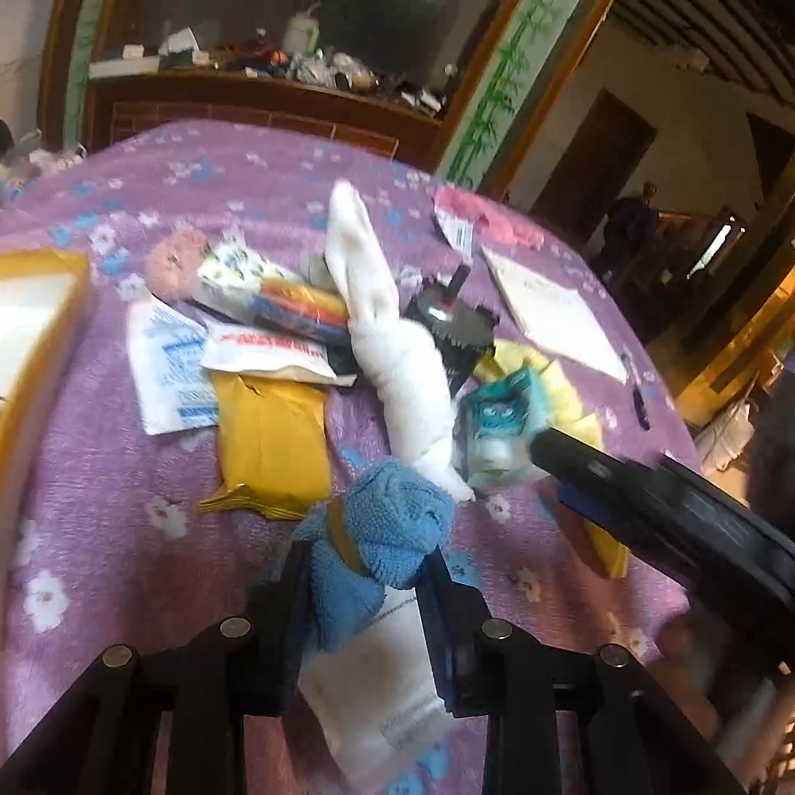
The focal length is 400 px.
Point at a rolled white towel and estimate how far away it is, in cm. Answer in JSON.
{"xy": [402, 344], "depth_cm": 20.6}
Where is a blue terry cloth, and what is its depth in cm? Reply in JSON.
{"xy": [382, 526], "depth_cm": 10.8}
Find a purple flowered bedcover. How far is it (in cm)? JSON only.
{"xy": [110, 519], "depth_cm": 15.4}
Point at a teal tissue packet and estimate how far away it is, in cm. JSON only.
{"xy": [499, 422], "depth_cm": 23.1}
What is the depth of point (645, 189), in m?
2.06
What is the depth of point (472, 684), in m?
0.07
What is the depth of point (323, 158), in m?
0.51
